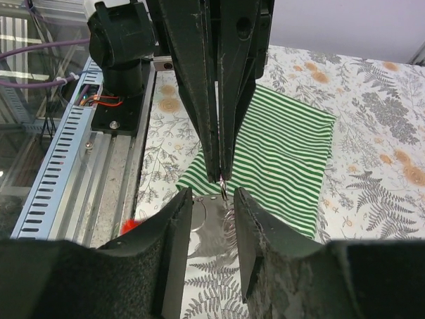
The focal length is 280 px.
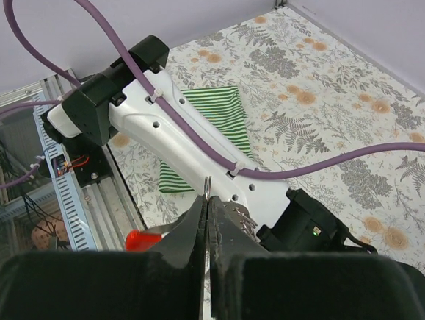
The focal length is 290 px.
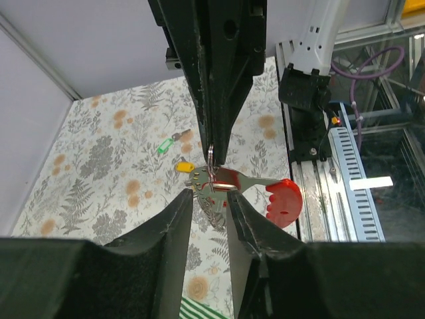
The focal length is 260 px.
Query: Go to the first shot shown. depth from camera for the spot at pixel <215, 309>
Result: 30.3 cm.
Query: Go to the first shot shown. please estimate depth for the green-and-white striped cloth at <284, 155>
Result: 43.9 cm.
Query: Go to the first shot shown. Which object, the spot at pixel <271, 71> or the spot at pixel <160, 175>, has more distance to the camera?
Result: The spot at pixel <271, 71>.
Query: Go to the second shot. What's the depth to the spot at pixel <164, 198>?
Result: 56.2 cm.
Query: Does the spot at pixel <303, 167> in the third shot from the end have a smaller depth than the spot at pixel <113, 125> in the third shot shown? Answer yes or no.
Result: Yes.
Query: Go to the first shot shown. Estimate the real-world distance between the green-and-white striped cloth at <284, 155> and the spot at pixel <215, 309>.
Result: 24.6 cm.
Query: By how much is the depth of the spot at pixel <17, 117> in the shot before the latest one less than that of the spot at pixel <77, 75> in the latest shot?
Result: 12.6 cm.
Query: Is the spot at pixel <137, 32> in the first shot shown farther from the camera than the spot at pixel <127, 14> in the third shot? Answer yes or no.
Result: No.
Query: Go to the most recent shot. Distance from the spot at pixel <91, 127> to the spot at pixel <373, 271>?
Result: 87.7 cm.
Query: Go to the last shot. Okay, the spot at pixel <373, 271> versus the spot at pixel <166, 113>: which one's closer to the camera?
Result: The spot at pixel <373, 271>.
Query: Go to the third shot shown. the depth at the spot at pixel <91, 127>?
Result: 80.1 cm.
